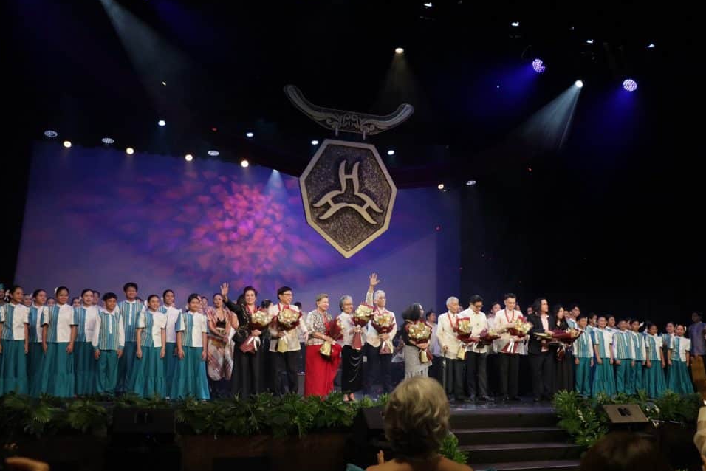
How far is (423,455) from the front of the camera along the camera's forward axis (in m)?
2.07

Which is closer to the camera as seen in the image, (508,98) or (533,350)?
(533,350)

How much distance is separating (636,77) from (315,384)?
326 inches

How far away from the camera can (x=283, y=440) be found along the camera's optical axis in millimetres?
5880

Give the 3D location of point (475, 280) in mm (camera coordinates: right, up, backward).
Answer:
(3000, -1108, -15370)

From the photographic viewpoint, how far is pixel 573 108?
41.7ft

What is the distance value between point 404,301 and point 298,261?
2.74 meters

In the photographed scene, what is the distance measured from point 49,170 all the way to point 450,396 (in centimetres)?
864

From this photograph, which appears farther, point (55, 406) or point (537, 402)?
point (537, 402)

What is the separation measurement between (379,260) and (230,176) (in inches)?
157

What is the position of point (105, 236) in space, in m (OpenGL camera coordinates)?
(-4.94, -0.02, -12.64)

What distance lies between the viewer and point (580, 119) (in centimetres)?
1296

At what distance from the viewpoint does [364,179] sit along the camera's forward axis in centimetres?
1021

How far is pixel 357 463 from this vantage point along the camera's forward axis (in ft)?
18.0

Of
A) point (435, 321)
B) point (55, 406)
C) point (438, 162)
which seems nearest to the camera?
point (55, 406)

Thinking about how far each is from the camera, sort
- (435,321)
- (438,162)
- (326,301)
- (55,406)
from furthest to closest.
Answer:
1. (438,162)
2. (435,321)
3. (326,301)
4. (55,406)

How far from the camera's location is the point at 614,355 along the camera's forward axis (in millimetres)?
12010

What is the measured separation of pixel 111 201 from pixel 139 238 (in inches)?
35.9

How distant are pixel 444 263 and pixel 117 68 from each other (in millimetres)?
8702

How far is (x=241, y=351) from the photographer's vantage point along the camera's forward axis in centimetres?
815

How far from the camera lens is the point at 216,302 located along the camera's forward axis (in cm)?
942

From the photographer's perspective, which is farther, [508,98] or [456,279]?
[456,279]

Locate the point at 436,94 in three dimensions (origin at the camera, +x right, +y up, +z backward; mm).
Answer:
(1660, 2799, -12456)
